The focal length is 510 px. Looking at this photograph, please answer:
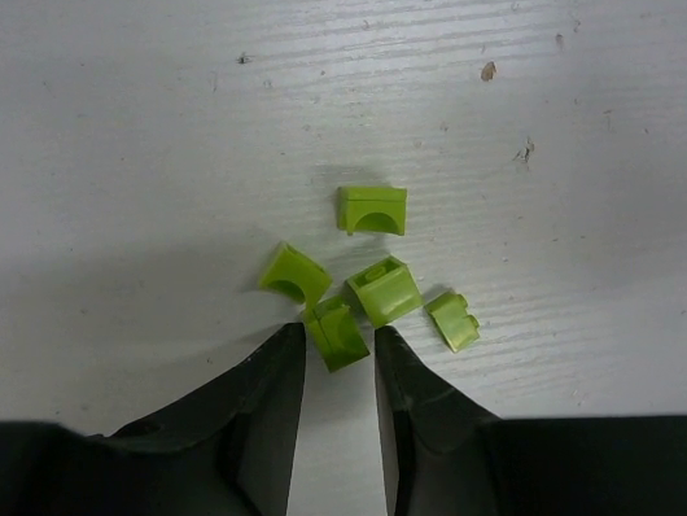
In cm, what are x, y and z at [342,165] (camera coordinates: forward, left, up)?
(14.7, 0.0, 2.6)

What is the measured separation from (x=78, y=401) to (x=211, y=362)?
3.8 centimetres

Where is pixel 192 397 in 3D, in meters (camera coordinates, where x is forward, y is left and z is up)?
(0.091, 0.027, -0.025)

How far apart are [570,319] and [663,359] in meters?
0.043

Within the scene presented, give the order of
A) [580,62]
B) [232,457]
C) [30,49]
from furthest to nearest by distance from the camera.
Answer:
[580,62], [30,49], [232,457]

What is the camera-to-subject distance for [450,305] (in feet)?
0.498

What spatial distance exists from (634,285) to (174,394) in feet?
0.504

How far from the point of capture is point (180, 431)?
0.241 ft

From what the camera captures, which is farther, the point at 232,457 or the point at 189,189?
the point at 189,189

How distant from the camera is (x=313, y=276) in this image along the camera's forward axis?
0.142 metres

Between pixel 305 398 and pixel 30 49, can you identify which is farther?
pixel 305 398

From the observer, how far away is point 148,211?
0.460 ft

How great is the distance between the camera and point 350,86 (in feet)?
0.471

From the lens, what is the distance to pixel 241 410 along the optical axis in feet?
0.276

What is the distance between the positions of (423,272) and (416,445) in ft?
0.316

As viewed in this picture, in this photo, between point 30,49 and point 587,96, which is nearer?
point 30,49

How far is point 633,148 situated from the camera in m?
0.160

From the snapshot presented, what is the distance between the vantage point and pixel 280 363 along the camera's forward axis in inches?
4.39

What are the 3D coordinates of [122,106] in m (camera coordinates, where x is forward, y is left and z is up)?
(0.135, 0.057, 0.039)

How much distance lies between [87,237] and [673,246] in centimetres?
18.4

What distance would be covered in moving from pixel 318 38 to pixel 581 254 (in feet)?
0.347

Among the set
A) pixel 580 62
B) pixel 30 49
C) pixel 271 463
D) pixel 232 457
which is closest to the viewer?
pixel 232 457

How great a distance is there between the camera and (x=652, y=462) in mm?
30
